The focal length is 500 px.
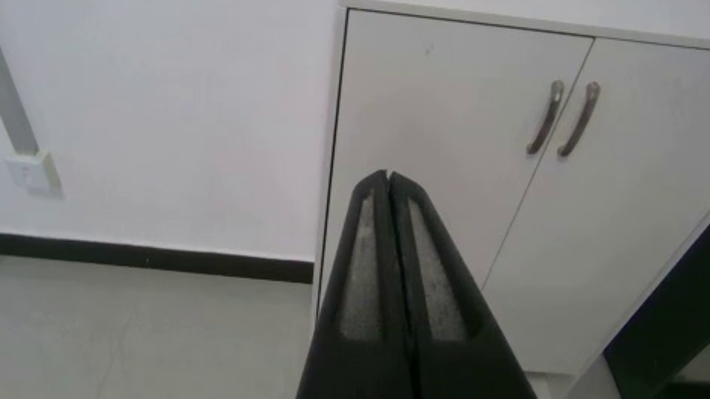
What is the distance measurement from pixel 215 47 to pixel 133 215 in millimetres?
473

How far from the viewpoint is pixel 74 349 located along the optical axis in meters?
1.030

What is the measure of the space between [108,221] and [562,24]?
1006mm

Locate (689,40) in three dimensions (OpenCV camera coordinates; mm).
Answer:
(342, -163, 511)

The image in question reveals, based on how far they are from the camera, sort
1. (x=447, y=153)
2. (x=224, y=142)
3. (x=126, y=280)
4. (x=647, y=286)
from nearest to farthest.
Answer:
(x=447, y=153) < (x=647, y=286) < (x=224, y=142) < (x=126, y=280)

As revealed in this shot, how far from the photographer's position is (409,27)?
48.5 centimetres

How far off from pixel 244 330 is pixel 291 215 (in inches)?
11.15

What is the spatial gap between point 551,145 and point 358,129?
233mm

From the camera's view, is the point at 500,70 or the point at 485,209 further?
the point at 485,209

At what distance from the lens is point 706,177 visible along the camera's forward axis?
62.8cm

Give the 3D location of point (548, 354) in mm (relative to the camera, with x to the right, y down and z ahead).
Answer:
(359, 288, 913)

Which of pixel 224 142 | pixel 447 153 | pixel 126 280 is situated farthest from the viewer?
pixel 126 280

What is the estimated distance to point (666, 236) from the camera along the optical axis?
2.286 ft

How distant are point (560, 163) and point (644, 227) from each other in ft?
0.600

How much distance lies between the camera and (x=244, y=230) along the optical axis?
44.10 inches

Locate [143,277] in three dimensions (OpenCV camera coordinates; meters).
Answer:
(-0.511, 0.188, 1.181)

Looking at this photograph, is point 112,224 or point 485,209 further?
point 112,224

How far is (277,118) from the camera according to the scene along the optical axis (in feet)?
3.001

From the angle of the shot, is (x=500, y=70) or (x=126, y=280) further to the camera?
(x=126, y=280)

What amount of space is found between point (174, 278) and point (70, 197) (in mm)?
297

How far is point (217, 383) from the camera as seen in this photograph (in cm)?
101.0

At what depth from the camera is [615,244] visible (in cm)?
70.9

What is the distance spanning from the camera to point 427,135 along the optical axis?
57.3 cm
